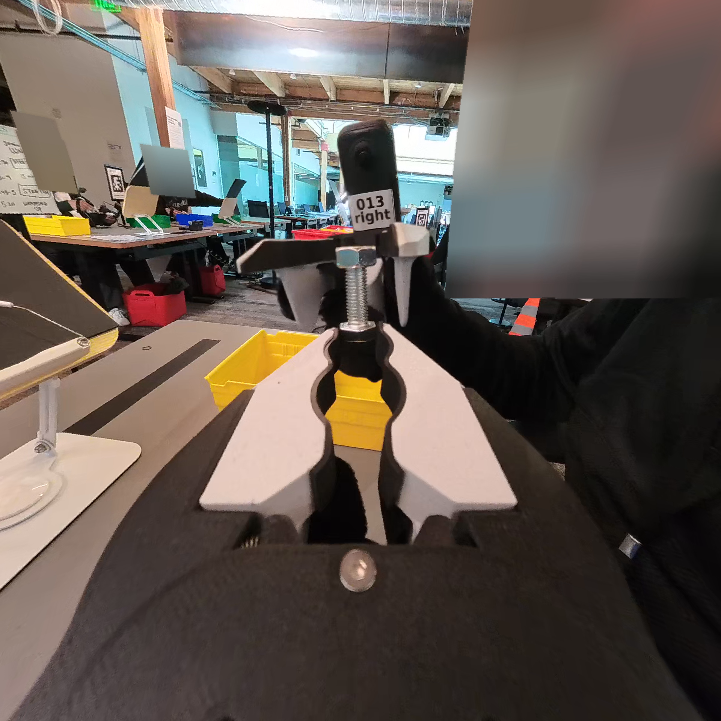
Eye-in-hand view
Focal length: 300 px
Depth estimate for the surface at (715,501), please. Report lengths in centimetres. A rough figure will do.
approx. 19cm
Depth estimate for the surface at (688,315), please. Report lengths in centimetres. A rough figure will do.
approx. 25cm
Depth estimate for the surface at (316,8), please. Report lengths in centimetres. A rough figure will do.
approx. 283cm
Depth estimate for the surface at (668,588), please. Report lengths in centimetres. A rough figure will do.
approx. 20cm
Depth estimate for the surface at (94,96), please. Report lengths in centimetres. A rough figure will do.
approx. 465cm
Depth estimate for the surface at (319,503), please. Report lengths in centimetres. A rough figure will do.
approx. 7cm
